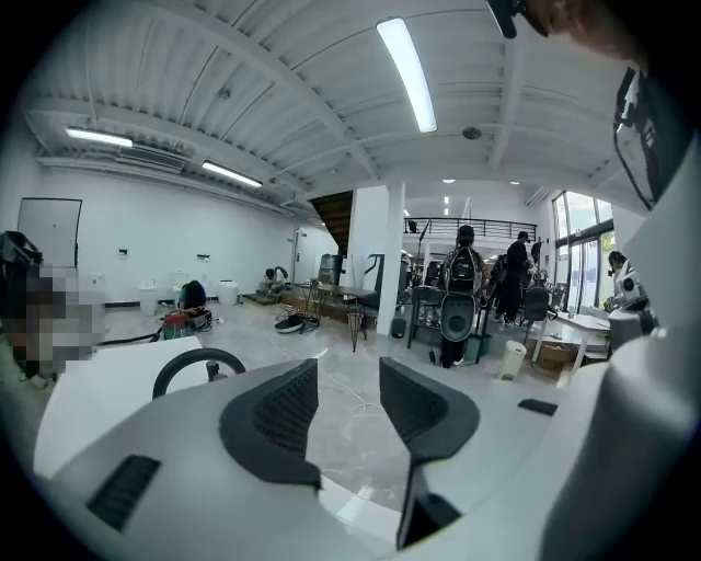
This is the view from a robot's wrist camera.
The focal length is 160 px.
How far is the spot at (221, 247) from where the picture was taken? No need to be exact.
349 centimeters.
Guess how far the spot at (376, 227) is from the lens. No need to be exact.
370 centimeters.
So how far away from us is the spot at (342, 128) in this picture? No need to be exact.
174 centimeters.
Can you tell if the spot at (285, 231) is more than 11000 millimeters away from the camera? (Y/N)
N.
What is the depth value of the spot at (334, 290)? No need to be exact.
227 centimeters.
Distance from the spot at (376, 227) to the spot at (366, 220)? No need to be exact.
32 centimeters.
